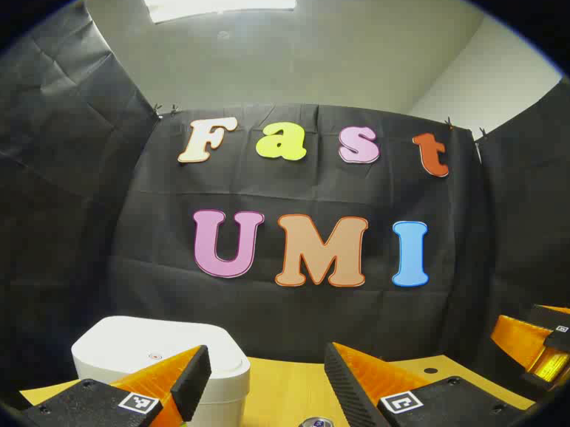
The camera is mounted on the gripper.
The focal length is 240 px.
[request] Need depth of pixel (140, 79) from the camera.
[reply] It's about 132.7 cm away.
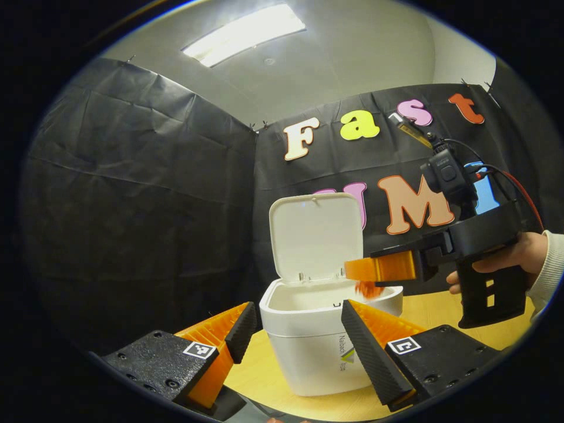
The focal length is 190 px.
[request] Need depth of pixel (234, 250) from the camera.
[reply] It's about 92.7 cm away.
